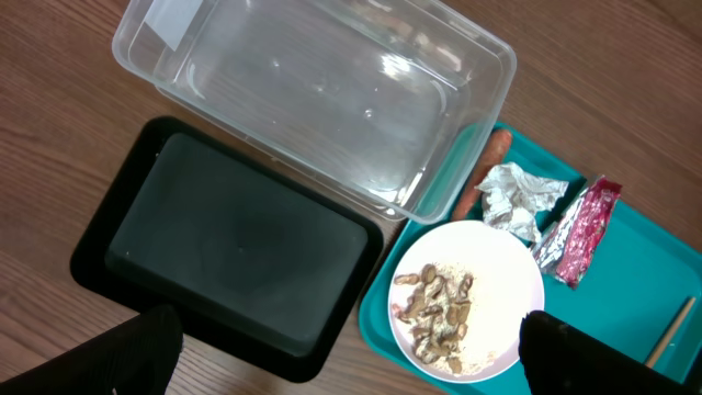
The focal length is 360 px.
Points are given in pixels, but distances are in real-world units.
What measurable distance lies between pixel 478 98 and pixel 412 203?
0.133 m

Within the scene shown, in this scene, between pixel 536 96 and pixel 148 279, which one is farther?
pixel 536 96

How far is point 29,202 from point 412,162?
413 mm

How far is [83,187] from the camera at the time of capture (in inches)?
14.70

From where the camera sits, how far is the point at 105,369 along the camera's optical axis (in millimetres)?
67

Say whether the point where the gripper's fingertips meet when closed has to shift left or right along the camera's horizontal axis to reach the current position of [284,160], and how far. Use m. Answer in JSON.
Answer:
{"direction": "left", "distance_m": 0.074}

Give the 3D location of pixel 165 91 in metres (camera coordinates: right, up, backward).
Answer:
(-0.183, 0.104, -0.347)

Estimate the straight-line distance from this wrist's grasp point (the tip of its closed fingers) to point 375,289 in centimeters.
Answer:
31.7

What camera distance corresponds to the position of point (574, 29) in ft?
1.466

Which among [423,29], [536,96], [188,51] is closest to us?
[423,29]

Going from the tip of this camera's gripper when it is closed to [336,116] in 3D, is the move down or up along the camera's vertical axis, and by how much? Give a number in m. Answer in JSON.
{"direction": "up", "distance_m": 0.126}

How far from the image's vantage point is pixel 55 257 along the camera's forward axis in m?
0.369

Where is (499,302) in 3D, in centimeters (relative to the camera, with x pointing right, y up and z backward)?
(17.5, -12.3, -42.0)

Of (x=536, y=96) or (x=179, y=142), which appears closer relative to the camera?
(x=179, y=142)

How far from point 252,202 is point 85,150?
0.183m

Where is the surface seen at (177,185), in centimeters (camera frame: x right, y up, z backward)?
(-18.9, 1.3, -38.4)

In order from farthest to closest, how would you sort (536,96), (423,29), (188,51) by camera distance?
1. (536,96)
2. (188,51)
3. (423,29)

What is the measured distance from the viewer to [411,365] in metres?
0.406

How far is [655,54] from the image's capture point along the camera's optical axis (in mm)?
461

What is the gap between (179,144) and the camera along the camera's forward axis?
1.261 feet

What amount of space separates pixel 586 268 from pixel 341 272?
281mm

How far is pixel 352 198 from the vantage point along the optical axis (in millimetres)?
409

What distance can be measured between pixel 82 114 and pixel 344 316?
1.166 ft

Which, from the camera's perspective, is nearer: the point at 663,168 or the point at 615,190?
the point at 615,190

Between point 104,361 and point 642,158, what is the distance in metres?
0.583

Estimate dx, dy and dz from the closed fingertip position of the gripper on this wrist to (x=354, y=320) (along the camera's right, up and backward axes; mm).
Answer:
(4, -105, -309)

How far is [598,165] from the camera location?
0.450 meters
